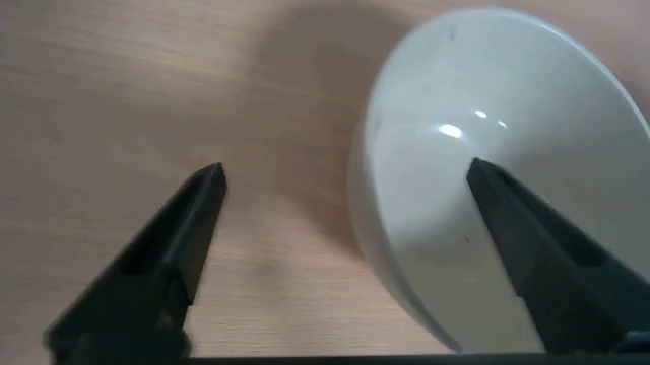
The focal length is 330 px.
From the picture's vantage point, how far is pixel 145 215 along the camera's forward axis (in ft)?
0.409

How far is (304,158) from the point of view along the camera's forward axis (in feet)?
0.491

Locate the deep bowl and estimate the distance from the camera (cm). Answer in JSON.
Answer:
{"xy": [437, 223], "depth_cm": 16.5}

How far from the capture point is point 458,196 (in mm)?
171

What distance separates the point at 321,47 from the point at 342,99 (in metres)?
0.030

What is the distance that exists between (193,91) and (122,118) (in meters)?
0.029

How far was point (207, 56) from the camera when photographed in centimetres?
14.5

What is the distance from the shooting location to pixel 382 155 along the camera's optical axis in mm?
160

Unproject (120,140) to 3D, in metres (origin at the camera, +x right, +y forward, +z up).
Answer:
(-0.078, 0.126, 0.017)

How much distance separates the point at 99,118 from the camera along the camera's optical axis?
125mm

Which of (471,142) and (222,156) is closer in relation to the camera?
(222,156)

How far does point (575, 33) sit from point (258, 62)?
24.5cm

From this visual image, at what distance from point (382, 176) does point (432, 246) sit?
4.3cm

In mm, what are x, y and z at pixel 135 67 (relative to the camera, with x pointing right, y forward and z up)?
(-77, 134, 48)

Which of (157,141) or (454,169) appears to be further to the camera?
(454,169)

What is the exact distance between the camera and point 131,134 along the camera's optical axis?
0.127 metres

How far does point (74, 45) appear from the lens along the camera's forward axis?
0.421 feet
